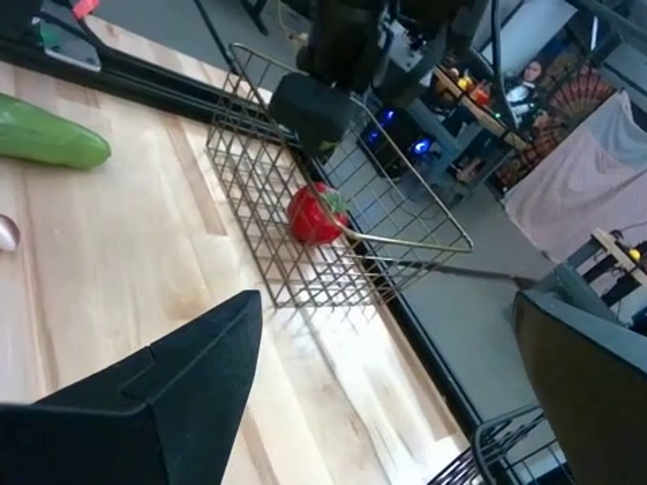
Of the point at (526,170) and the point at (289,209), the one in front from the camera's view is the point at (289,209).
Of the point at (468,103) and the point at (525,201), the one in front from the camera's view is the point at (468,103).
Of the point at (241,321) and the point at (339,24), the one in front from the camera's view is the point at (241,321).
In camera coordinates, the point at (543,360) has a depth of 9.0 centimetres.
